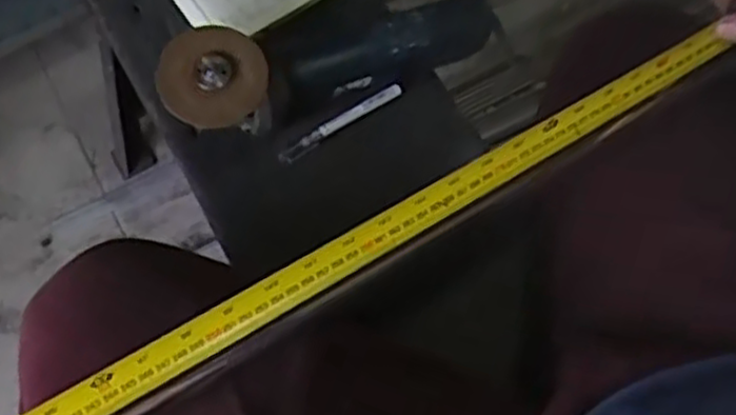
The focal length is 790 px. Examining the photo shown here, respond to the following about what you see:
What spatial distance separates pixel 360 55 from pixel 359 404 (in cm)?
32.1

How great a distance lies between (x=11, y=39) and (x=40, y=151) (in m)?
0.163

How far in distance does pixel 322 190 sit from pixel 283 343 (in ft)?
0.858

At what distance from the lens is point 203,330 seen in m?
0.415

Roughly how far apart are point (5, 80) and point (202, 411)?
2.696 ft

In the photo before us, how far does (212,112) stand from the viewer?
0.615m

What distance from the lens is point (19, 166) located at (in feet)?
3.514

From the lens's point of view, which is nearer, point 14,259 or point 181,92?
point 181,92

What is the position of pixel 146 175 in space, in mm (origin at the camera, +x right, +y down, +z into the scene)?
(-309, -44, 1073)

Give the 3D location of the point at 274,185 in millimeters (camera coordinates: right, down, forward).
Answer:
(-84, -19, 697)

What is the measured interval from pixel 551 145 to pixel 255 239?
0.951ft

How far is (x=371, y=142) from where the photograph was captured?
73.1cm

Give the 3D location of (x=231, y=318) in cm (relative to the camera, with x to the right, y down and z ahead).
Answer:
(-7.4, 6.0, 42.2)

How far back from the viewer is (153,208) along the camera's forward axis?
1.064 meters

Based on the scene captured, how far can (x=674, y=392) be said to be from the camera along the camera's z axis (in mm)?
453

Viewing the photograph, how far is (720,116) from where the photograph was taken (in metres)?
0.561

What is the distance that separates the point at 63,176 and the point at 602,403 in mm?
848

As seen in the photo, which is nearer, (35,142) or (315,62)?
(315,62)

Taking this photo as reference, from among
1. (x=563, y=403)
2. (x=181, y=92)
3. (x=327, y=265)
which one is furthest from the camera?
(x=181, y=92)

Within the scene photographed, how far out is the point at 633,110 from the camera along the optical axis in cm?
53.3

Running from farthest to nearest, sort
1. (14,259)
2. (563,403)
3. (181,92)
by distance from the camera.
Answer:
(14,259)
(181,92)
(563,403)

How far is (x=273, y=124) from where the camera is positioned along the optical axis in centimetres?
67.2

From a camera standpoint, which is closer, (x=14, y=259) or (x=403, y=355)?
(x=403, y=355)
